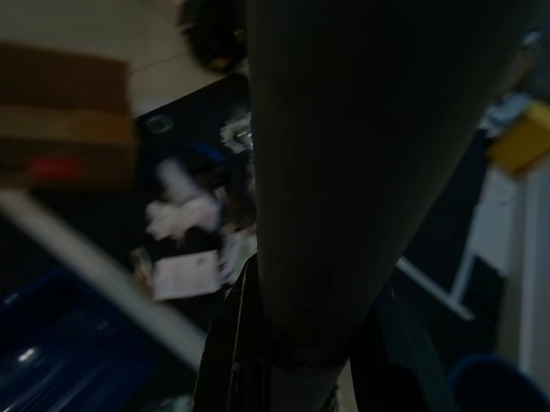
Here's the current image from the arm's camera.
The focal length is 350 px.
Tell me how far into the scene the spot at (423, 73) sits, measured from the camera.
4.4 centimetres
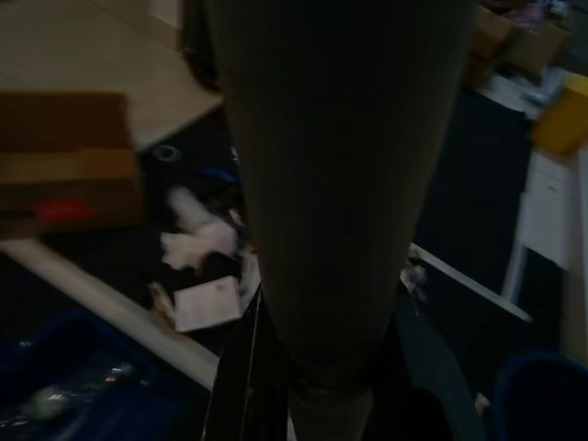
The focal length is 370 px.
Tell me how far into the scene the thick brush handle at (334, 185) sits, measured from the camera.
5.1 centimetres
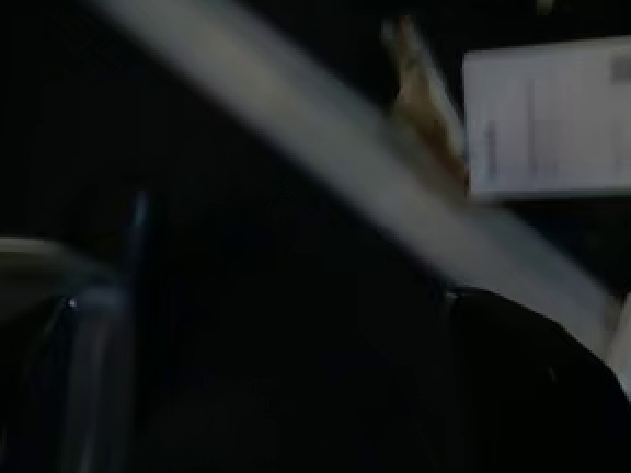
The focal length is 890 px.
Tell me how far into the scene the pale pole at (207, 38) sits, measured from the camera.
64.5 centimetres
